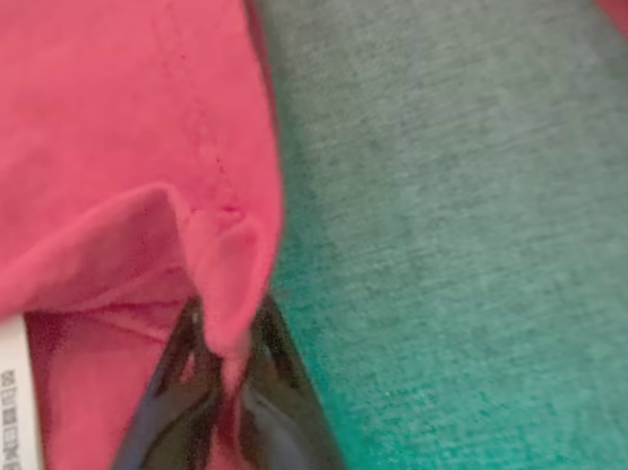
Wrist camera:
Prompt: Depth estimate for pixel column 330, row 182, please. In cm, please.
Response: about 10.6 cm

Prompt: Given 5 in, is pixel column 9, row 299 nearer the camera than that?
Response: yes

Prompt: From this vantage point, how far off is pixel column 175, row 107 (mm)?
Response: about 103 mm

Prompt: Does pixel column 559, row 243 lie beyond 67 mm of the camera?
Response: yes

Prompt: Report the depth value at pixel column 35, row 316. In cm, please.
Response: about 10.2 cm

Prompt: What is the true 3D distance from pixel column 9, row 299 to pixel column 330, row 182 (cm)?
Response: about 6.4 cm

